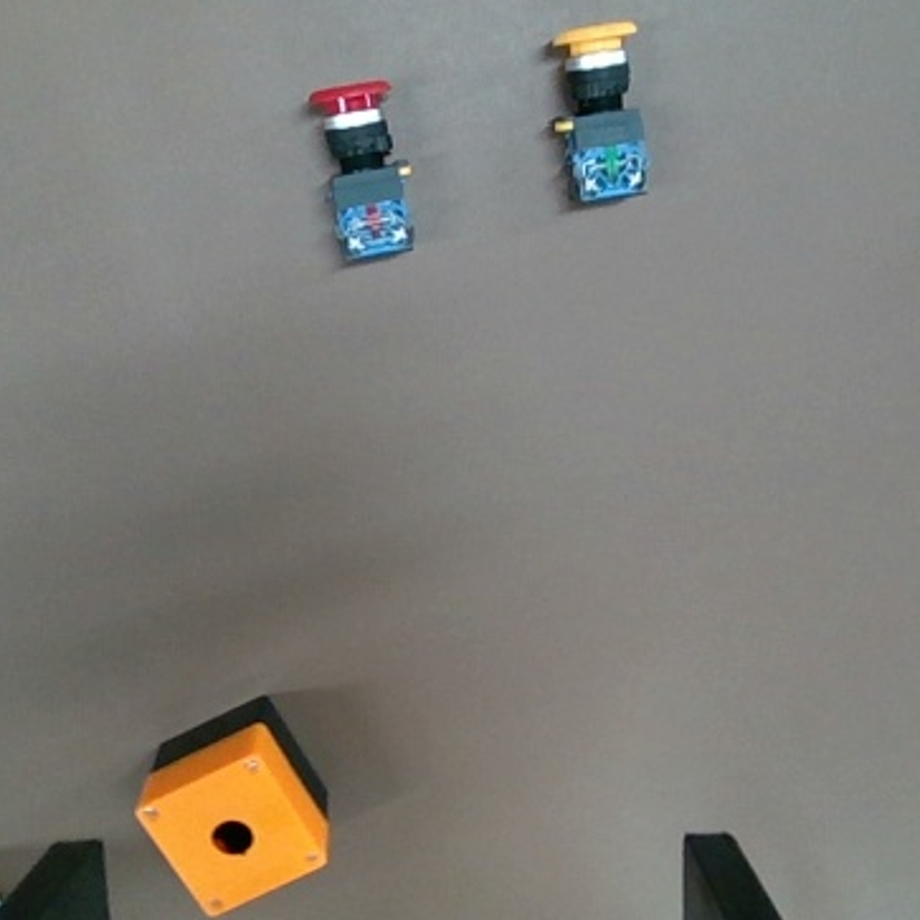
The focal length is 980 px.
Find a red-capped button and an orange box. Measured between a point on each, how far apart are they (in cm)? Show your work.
Red-capped button: at (366, 95), depth ≈ 43.8 cm
Orange box: at (231, 804), depth ≈ 50.2 cm
Difference across the image ≈ 34.6 cm
Depth difference = 50.2 - 43.8 = 6.4 cm
Total distance = √(difference across the image² + depth difference²) = √(34.6² + 6.4²) = 35.2 cm
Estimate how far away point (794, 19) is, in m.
0.471
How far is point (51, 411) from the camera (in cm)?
49.4
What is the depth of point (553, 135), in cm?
47.7
